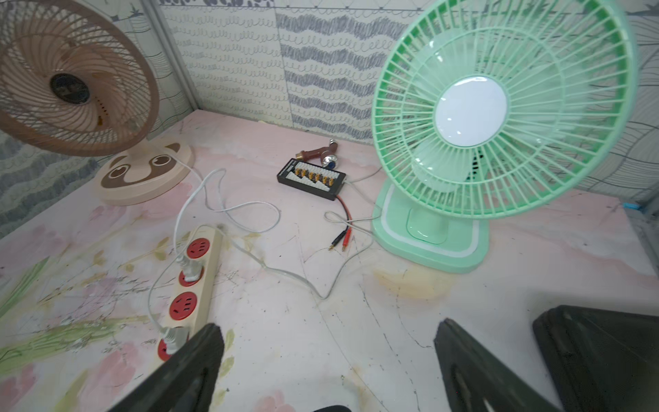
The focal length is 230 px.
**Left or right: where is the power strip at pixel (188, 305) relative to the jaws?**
My answer: left.

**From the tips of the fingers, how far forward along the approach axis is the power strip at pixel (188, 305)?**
16.6cm more.

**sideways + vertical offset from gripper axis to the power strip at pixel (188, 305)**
Shift 19.6cm left and 18.1cm down.

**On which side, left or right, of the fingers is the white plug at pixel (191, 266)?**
Left for the white plug at pixel (191, 266).

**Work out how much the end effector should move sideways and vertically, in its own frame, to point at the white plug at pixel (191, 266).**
It's 20.0cm left and 14.3cm down.

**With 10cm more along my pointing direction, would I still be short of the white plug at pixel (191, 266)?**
yes

